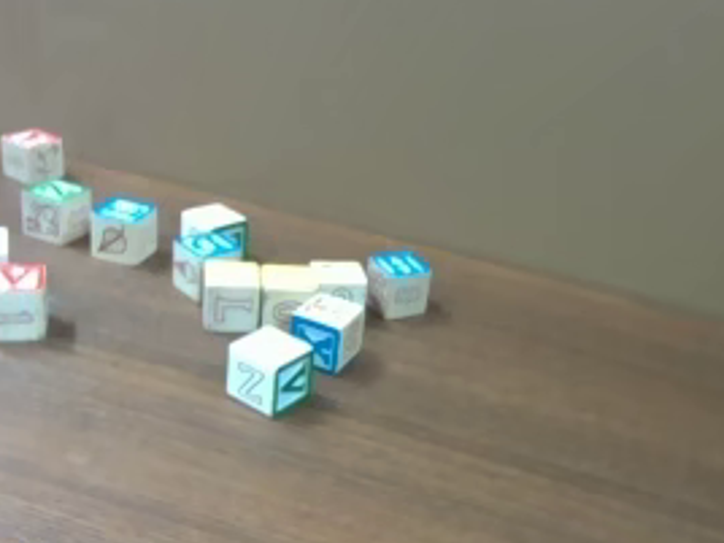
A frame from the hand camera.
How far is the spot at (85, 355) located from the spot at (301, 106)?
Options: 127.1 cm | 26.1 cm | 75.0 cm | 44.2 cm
26.1 cm

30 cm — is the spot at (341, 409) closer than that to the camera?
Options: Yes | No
No

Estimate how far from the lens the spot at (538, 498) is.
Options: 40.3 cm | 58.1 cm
40.3 cm

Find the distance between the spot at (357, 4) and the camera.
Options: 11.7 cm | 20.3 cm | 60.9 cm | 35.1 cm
60.9 cm

